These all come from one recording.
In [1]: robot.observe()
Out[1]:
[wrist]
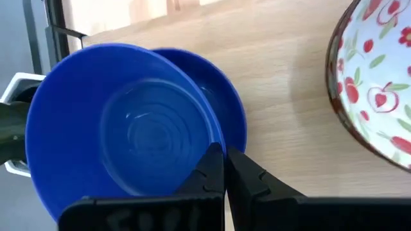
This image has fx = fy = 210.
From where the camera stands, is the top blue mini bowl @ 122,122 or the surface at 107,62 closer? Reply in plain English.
The surface at 107,62, it seems.
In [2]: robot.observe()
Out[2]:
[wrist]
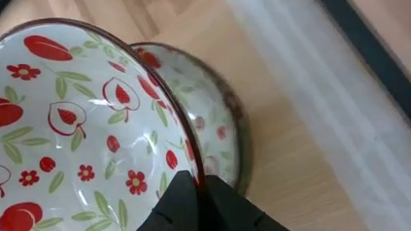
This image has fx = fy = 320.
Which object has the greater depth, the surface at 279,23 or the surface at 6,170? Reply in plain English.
The surface at 279,23 is further away.
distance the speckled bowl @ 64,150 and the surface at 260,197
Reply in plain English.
I'd say 127 mm.
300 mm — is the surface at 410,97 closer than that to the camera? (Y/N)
Y
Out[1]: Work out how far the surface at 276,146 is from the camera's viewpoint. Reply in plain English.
Close to 185 mm.
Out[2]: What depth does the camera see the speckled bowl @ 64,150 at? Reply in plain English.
Its depth is about 147 mm.
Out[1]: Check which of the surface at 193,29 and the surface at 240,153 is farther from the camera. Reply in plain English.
The surface at 193,29, by depth.
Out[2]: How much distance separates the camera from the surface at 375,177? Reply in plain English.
Estimated at 184 mm.
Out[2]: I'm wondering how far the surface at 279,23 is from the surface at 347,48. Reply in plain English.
About 44 mm apart.
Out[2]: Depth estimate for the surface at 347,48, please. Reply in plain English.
198 mm.
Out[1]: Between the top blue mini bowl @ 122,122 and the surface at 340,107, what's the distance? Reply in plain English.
They're about 139 mm apart.
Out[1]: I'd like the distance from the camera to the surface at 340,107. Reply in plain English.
Approximately 112 mm.
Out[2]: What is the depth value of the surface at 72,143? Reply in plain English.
The surface at 72,143 sits about 146 mm away.
